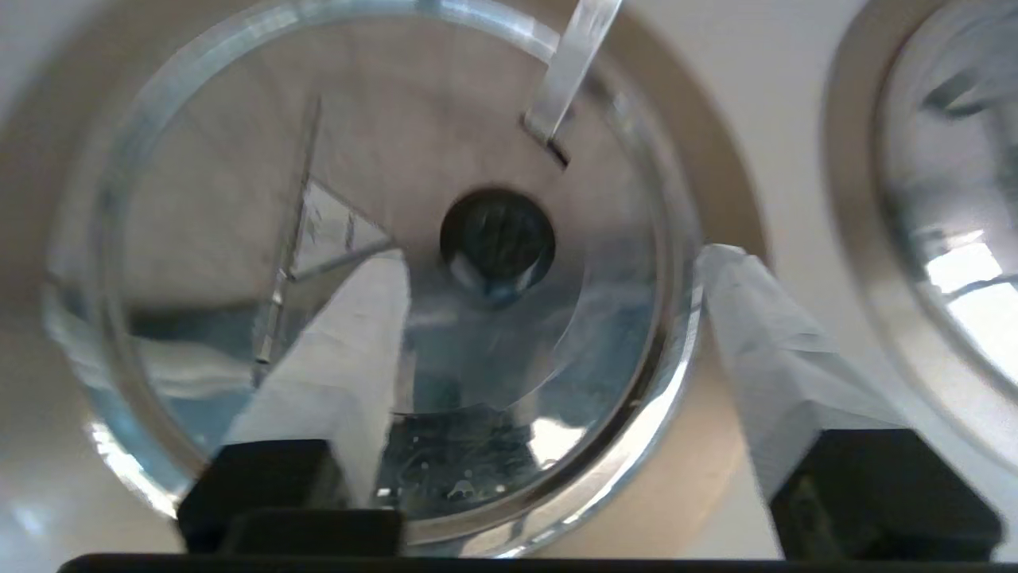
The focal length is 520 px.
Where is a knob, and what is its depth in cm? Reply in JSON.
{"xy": [497, 242], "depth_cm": 19.6}
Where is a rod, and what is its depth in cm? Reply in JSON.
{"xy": [569, 71], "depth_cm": 21.8}
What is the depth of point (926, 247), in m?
0.243
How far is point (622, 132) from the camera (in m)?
0.242
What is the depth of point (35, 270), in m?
0.184
